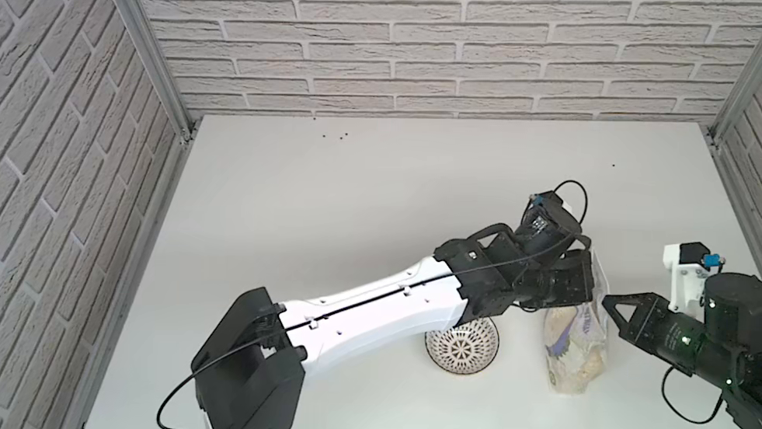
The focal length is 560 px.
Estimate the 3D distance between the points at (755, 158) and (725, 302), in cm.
71.9
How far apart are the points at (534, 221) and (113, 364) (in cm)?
72.3
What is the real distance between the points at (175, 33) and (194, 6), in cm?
8.3
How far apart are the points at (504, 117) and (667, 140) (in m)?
0.357
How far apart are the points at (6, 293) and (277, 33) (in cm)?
61.0
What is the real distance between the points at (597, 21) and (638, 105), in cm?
24.4
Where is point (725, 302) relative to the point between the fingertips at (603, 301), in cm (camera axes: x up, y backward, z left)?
4.0, 19.8, -5.8
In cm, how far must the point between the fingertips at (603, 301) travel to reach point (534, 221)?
23.7
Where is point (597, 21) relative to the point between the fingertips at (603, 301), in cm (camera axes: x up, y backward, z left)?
46.4, -30.6, -8.6
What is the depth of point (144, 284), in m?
0.994
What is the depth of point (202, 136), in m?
1.233
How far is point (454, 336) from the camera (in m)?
0.909
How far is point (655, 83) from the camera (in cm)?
118.2
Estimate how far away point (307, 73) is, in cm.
115.2
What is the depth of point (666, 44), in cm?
110.2
